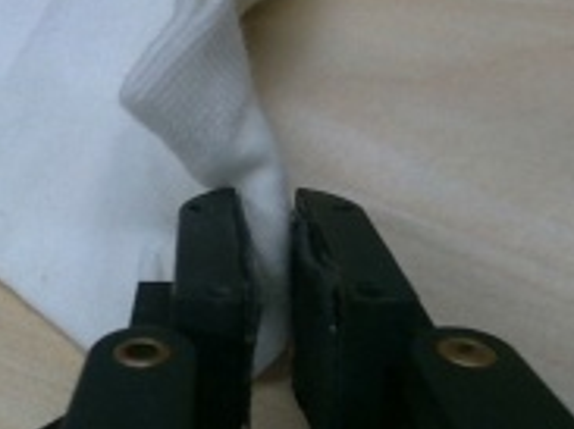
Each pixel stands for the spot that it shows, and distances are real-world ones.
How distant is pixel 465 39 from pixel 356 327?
0.08 meters

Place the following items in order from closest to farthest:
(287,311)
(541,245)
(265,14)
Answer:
(287,311), (541,245), (265,14)

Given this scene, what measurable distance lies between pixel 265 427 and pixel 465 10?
0.278 feet

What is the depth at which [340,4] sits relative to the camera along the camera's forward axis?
136 mm

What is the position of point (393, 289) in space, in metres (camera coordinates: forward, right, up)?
(0.075, 0.011, -0.008)

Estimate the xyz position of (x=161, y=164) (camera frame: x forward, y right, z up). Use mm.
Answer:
(111, -21, 8)

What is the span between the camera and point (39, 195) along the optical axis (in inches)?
4.44

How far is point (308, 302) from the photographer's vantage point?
0.09 meters

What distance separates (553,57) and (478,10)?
0.053 feet

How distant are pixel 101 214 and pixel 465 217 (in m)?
0.06

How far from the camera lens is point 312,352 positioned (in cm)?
8.3

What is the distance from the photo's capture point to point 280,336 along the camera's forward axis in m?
0.09

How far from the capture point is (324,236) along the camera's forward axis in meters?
0.09

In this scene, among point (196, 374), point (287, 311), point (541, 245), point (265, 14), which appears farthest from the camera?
point (265, 14)

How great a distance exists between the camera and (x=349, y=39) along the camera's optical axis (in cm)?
13.3

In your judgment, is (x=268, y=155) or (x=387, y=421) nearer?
(x=387, y=421)

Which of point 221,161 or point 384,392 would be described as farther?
point 221,161

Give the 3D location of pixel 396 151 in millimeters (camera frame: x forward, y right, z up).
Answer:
(124, 19, 11)

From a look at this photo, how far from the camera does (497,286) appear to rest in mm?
114

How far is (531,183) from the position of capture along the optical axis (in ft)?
0.39

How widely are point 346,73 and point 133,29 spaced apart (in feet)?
0.14

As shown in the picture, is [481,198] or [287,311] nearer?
[287,311]
